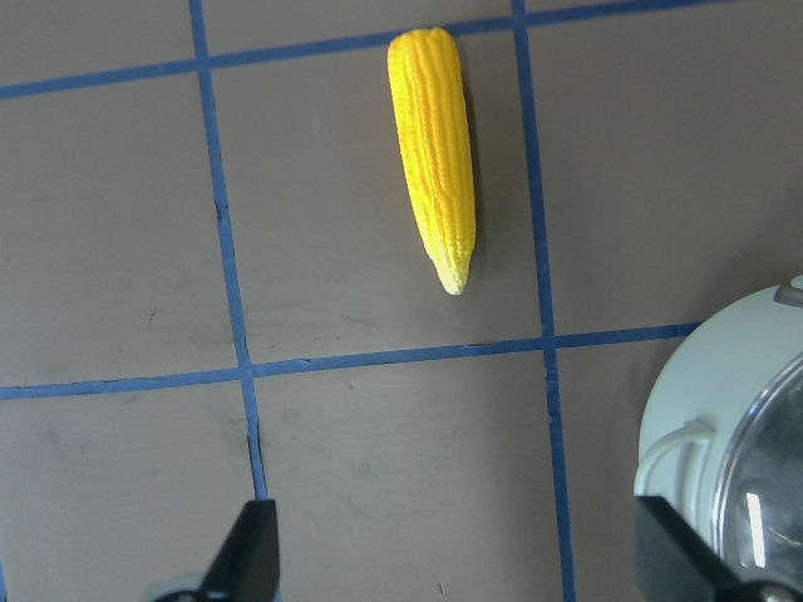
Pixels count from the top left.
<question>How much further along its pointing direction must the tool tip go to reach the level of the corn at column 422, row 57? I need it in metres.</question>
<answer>0.259 m.</answer>
